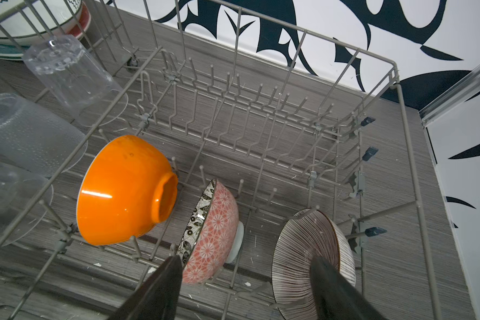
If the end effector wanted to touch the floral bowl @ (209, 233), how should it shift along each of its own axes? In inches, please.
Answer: Left 1.5 inches; down 1.6 inches; forward 2.3 inches
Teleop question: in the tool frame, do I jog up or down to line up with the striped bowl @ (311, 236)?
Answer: Down
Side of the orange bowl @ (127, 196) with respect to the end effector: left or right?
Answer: Left
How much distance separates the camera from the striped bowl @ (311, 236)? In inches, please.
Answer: Around 8.8 inches
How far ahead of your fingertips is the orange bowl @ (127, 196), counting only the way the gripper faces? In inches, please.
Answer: Around 2.9 inches
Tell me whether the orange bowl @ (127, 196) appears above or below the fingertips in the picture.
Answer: Above
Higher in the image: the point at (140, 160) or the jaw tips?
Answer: The point at (140, 160)
